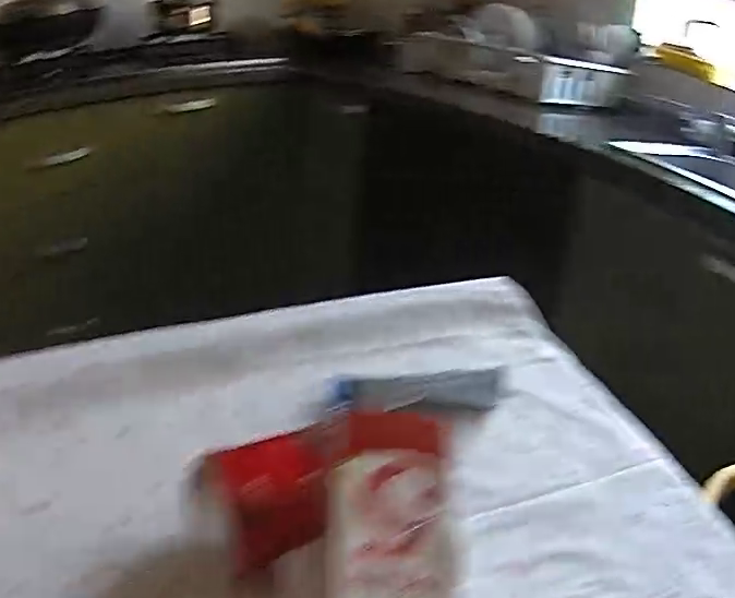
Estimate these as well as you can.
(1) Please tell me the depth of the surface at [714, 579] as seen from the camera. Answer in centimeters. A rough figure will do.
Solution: 34 centimetres.
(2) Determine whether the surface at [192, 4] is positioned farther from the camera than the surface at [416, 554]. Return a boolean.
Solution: True
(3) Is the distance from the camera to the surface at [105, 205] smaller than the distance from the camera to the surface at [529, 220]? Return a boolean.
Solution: False
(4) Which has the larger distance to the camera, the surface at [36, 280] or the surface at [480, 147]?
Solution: The surface at [36, 280].
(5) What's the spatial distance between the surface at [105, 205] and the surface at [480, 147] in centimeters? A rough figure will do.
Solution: 85 centimetres.
